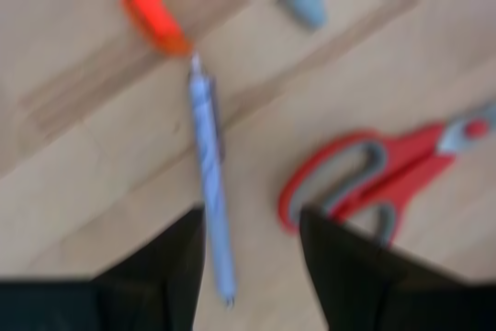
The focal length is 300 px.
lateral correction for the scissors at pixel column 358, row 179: right
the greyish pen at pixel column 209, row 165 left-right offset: 17 millimetres left
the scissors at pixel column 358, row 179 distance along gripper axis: 58 millimetres
